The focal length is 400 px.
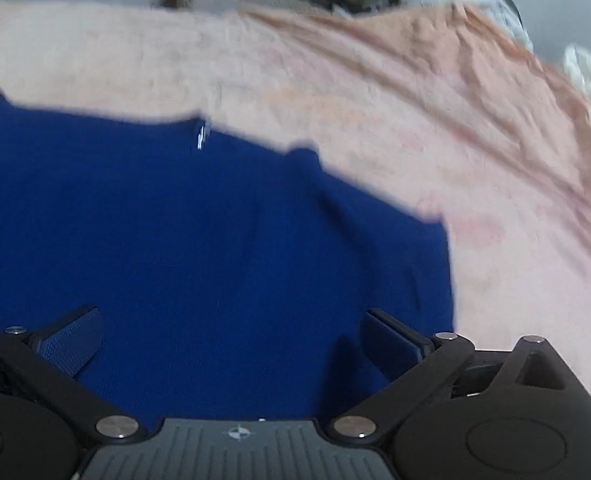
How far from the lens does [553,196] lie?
351 millimetres

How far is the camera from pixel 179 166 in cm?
24.1

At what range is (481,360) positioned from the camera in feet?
0.291

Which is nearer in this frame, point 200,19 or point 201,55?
point 201,55

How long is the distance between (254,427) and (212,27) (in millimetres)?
596

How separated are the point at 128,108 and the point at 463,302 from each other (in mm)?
283

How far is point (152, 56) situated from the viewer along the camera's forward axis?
1.279ft

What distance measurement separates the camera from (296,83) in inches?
16.26

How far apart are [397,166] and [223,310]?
0.213 meters

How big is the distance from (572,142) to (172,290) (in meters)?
0.590

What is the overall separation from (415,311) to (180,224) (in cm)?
12.6

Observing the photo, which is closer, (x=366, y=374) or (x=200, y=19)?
(x=366, y=374)

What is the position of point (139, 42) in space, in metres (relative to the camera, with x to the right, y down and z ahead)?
(-0.183, -0.240, 0.420)

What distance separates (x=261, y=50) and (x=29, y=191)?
1.271ft

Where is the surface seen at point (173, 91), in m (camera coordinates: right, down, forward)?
(-0.108, -0.133, 0.334)

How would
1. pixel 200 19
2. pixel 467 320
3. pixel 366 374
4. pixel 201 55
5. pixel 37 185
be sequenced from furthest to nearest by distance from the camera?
pixel 200 19 → pixel 201 55 → pixel 467 320 → pixel 37 185 → pixel 366 374

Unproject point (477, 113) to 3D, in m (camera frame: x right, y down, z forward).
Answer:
(0.227, -0.148, 0.442)

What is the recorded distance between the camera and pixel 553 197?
13.84 inches

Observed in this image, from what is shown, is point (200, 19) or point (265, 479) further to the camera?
point (200, 19)

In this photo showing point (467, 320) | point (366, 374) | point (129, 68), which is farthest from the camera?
point (129, 68)

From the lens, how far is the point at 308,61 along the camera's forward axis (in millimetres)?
484

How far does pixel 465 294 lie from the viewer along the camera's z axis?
231 millimetres

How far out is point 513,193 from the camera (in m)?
0.341
